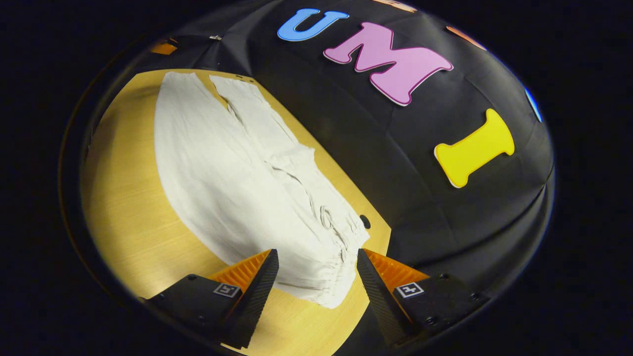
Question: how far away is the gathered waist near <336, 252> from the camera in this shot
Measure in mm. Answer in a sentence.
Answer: Looking through the camera, the gathered waist near <336, 252> is about 289 mm away.

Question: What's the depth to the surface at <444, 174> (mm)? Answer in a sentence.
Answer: The distance between the lens and the surface at <444, 174> is 371 mm.

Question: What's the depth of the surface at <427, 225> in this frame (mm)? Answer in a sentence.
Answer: Measured from the camera, the surface at <427, 225> is 446 mm away.

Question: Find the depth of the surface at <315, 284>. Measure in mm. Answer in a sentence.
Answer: The estimated depth of the surface at <315, 284> from the camera is 196 mm.

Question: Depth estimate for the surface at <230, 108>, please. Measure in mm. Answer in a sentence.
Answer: The distance from the camera to the surface at <230, 108> is 408 mm.

